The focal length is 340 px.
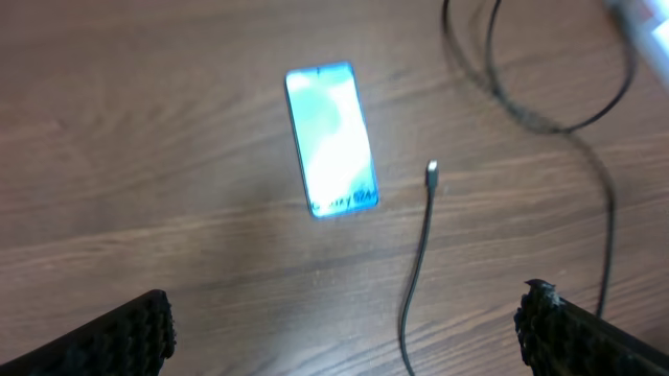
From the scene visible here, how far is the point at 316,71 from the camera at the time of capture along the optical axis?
1.195ft

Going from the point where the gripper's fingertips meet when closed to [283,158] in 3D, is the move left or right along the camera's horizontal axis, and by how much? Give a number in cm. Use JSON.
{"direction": "left", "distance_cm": 5.5}

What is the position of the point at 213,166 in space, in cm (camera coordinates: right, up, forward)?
(-12.9, 2.3, 36.0)

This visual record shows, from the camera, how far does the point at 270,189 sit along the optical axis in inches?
14.39

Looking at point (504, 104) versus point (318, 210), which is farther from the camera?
point (504, 104)

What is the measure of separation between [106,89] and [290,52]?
0.196 meters

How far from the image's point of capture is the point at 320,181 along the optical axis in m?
0.364

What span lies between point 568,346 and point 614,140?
45.6 cm

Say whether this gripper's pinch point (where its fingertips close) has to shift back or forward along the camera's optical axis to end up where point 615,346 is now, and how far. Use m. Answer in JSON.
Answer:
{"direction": "back", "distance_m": 0.034}

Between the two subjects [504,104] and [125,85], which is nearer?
[125,85]

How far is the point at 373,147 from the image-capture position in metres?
0.378

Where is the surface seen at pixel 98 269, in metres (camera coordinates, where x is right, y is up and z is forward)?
(-0.243, -0.084, 0.346)

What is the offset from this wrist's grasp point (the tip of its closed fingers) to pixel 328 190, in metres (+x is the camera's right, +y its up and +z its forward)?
(-0.006, 0.032, 0.269)

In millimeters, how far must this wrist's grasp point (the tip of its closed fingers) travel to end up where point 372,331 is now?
310

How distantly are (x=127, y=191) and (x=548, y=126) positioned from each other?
477mm

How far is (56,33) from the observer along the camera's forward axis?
34.7 centimetres

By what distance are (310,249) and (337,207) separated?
0.177 ft

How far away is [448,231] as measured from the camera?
15.17 inches

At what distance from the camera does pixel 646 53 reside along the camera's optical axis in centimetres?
41.2

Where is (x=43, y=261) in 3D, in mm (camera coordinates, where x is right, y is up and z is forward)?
(-296, -74, 341)

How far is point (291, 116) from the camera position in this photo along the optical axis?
36.8cm

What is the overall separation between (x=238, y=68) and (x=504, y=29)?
0.309 metres

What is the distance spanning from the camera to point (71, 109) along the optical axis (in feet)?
1.137

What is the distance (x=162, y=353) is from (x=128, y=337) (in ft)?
0.061
